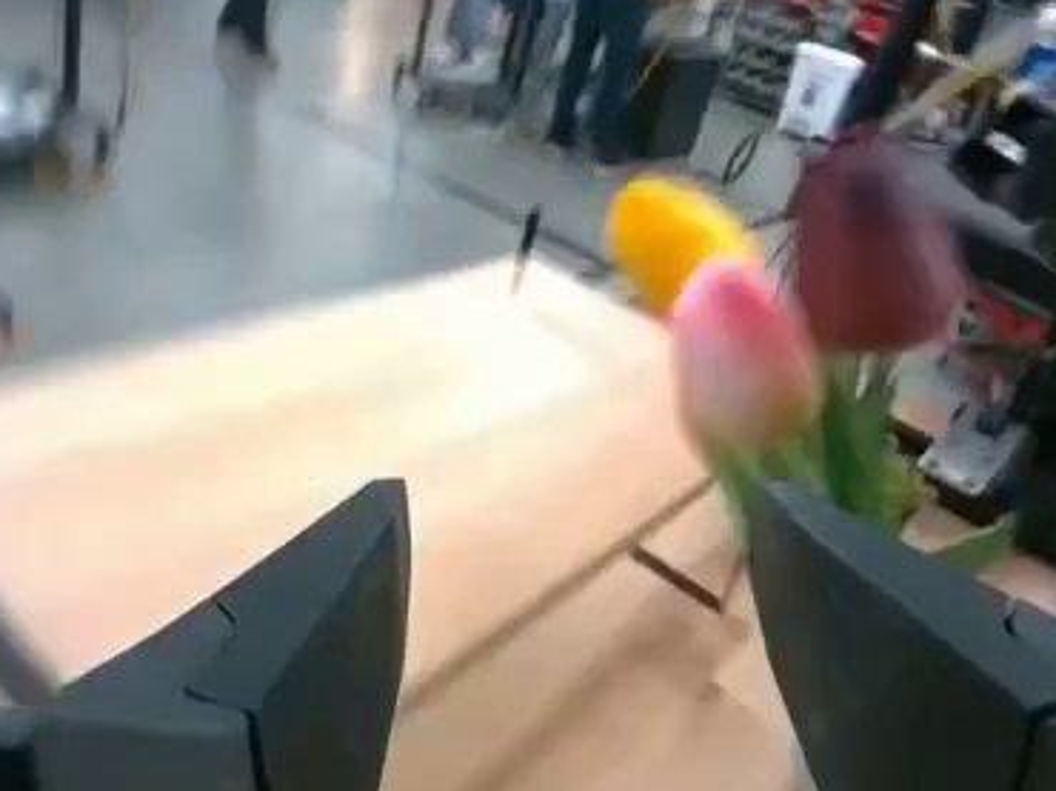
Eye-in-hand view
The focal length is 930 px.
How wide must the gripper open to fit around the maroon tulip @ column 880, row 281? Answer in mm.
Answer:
32 millimetres
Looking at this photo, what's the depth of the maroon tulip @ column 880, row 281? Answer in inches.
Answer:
7.3 inches
